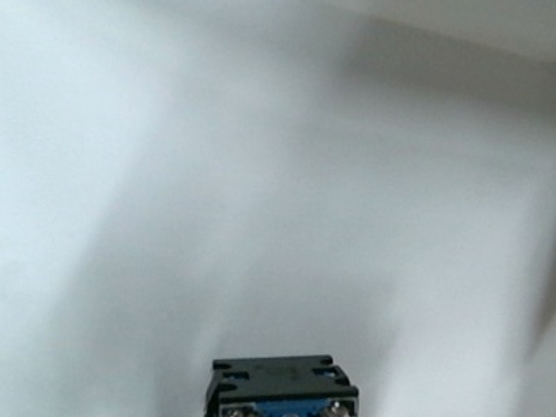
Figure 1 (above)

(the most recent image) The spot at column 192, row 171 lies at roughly 160 mm from the camera.
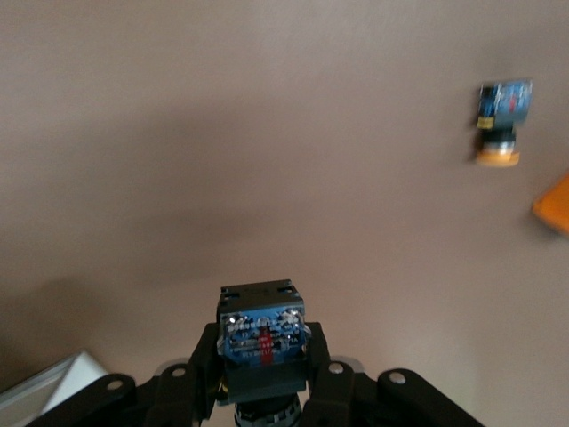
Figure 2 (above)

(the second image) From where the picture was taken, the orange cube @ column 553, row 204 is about 379 mm away.
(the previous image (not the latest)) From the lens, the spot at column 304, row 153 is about 164 mm away.
